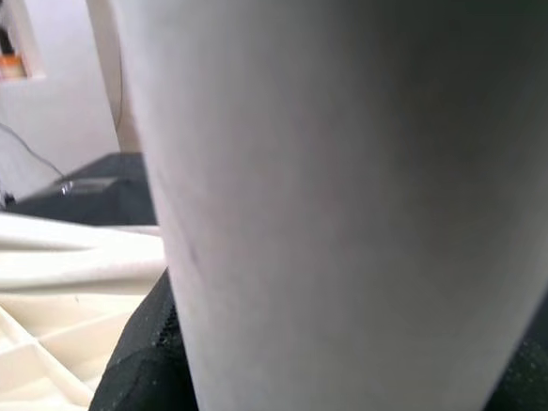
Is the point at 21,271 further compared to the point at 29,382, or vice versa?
the point at 21,271

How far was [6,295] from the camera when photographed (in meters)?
0.324

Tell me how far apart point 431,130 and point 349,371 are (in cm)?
3.7

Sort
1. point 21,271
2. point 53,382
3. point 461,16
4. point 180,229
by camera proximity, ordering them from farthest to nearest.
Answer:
1. point 21,271
2. point 53,382
3. point 180,229
4. point 461,16

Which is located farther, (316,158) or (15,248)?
(15,248)

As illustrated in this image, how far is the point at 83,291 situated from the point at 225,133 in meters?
0.334

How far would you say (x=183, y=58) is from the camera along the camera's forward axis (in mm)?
46

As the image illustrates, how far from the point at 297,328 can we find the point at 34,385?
258 millimetres

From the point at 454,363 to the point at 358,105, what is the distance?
0.140 ft

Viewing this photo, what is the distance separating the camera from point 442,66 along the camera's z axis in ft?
0.130

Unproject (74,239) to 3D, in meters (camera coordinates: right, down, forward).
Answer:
(-0.193, 0.033, 0.367)

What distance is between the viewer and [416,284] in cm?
5.0

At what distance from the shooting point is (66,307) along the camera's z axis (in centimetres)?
31.3

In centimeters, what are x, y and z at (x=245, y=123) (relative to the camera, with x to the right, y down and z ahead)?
(-0.3, -1.0, 4.6)

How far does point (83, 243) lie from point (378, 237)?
37.1 cm

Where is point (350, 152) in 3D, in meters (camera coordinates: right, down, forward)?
(0.009, -0.006, 0.044)

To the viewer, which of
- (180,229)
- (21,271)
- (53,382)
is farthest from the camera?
(21,271)

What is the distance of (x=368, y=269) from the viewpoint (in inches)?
1.94

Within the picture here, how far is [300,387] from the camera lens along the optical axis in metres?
0.060

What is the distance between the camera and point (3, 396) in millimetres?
236

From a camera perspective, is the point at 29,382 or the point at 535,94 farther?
the point at 29,382

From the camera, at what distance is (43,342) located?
27.1 centimetres

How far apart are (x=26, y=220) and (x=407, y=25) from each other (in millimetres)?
441
